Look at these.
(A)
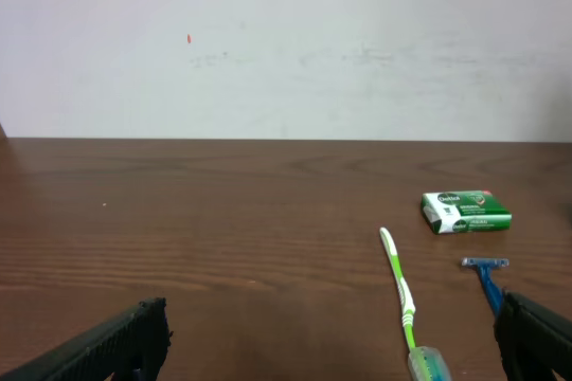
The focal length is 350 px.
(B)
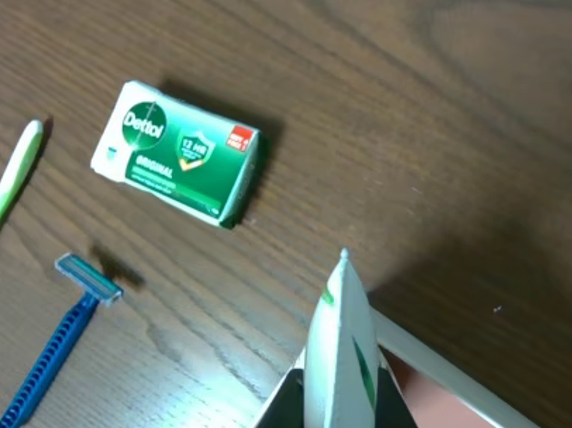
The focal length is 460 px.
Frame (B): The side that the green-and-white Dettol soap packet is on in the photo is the left.
